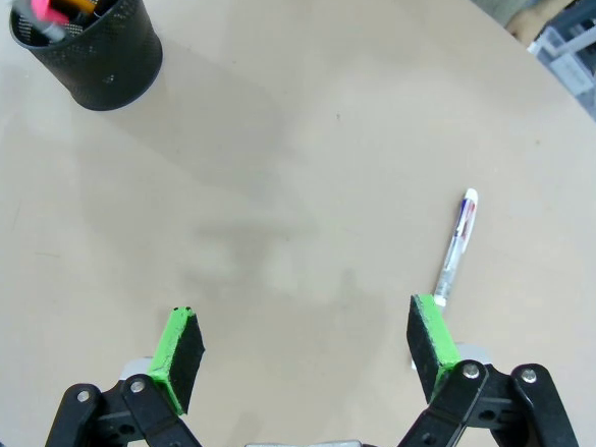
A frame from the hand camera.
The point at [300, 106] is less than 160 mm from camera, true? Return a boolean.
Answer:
false
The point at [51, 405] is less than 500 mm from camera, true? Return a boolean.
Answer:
true
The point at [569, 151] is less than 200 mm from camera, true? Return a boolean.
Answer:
false
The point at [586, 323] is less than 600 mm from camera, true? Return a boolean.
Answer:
true
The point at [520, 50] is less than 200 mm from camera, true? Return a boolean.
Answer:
false
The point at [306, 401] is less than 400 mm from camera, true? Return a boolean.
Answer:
true
